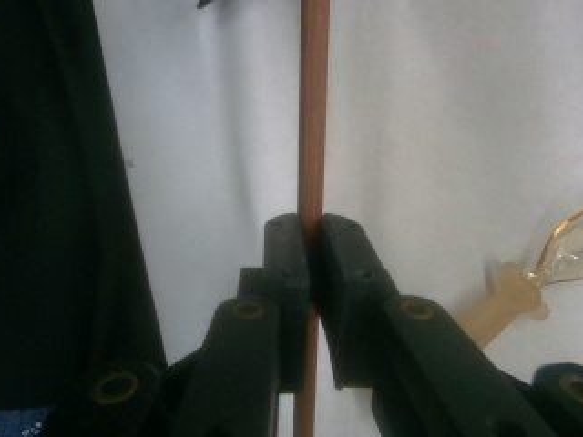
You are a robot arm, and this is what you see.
Question: Which is the more faraway one, point (296, 179) or the reddish-brown chopstick @ (312, 119)? Reply in plain English.
Answer: As for point (296, 179) and the reddish-brown chopstick @ (312, 119), the farther away is point (296, 179).

Question: Depth of point (445, 266) from the viewer? I need it in metres. A rough figure will do. Reply in plain English.
Answer: Relative to the camera, point (445, 266) sits at a depth of 0.17 m.

Question: Let me check the distance from the reddish-brown chopstick @ (312, 119) to point (255, 68). I need it in metres. A rough figure will do. Reply in plain English.
Answer: The Euclidean distance from the reddish-brown chopstick @ (312, 119) to point (255, 68) measures 0.08 m.

Question: Give me the range from the camera to point (460, 157). I need it in metres. A rough figure will do. Reply in plain English.
Answer: From the viewpoint of this photo, point (460, 157) is 0.17 m away.

Question: Depth reading at point (255, 68)? I need it in metres. A rough figure will do. Reply in plain English.
Answer: Measured from the camera, point (255, 68) is 0.16 m away.

Question: Distance, point (483, 190) to point (11, 177)? I need it in metres. A rough figure will do. Reply in plain English.
Answer: In the real scene, point (483, 190) and point (11, 177) are separated by 0.21 m, point to point.

Question: How far is point (141, 60) from where the picture was taken? I need it in metres. A rough figure will do. Reply in plain English.
Answer: From the lens, point (141, 60) is about 0.15 m away.

Question: What depth would a depth sensor at the camera report for point (11, 177)? I need it in metres. A rough figure will do. Reply in plain English.
Answer: The estimated depth of point (11, 177) from the camera is 0.17 m.

